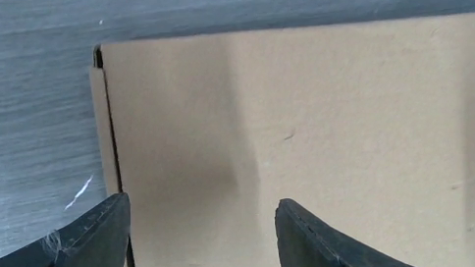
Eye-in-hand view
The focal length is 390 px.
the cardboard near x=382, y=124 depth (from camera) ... 19 cm.
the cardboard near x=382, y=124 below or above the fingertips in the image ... Above.
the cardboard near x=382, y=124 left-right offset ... Right: 9 cm.
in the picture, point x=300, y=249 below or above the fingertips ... Below.
